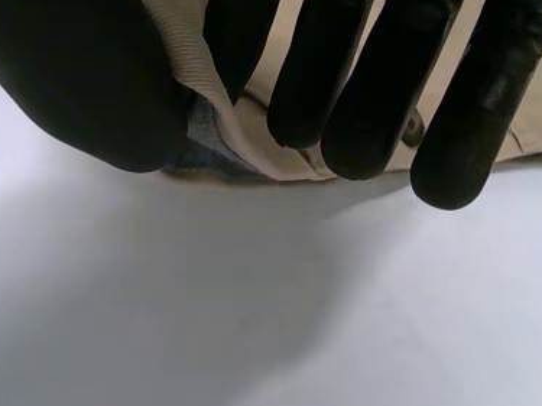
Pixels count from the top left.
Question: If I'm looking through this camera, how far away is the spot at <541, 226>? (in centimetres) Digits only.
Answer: 27.6

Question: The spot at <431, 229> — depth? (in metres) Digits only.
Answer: 0.238

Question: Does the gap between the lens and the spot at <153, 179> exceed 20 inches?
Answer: no

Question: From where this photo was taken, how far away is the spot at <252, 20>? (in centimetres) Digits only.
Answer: 13.9

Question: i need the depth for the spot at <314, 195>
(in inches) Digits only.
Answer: 8.6

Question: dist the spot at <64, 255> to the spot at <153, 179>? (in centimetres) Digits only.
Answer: 4.1

